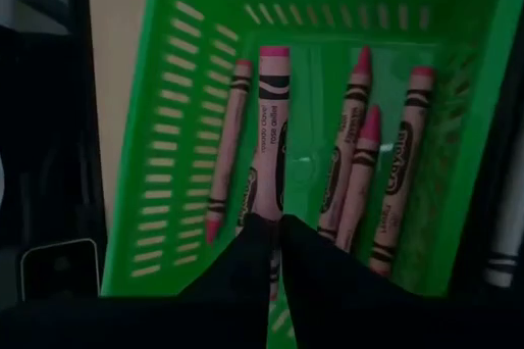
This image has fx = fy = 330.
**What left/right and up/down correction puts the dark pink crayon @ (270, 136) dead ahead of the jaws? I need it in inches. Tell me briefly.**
You'd go 0.2 inches to the left and 1.2 inches up.

